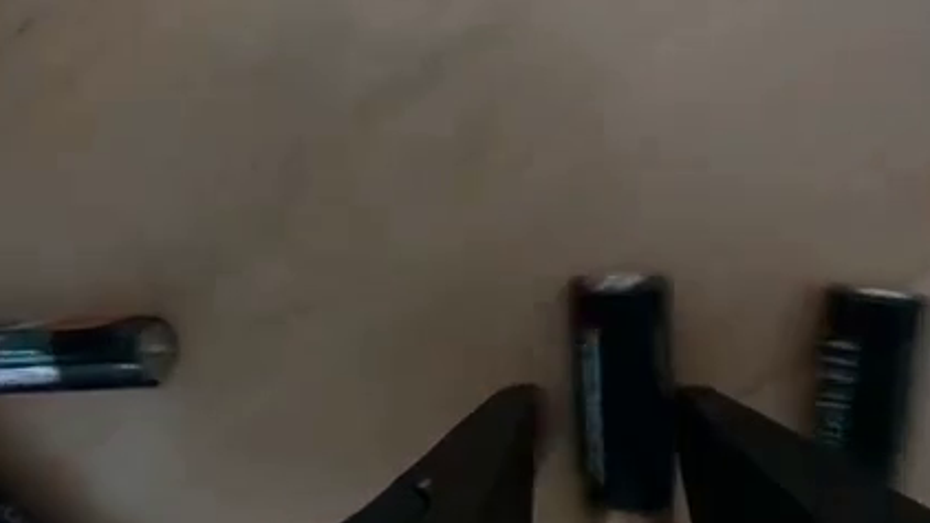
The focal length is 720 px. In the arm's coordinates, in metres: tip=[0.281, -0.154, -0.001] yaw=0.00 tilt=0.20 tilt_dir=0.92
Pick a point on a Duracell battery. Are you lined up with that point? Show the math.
Duracell battery: pixel (624, 382)
Where the gripper would land: (604, 415)
Gap right in the picture: about 0.002 m
Gap up in the picture: about 0.007 m
Picture right, in the arm's axes = (cos(yaw), sin(yaw)) = (cos(0.00), sin(0.00)) = (1.000, 0.000)
Picture up, in the arm's axes = (-sin(yaw), cos(yaw)) = (0.000, 1.000)
Move = gap right * picture right + gap up * picture up = 0.002 * (1.000, 0.000) + 0.007 * (0.000, 1.000) = (0.002, 0.007) m
Target = tip + move = (0.281, -0.154) + (0.002, 0.007) = (0.283, -0.147) m
Distance to move = sqrt(0.002^2 + 0.007^2) = 0.007 m
Lined up (within 0.02 m)? 0.007 < 0.02, so yes
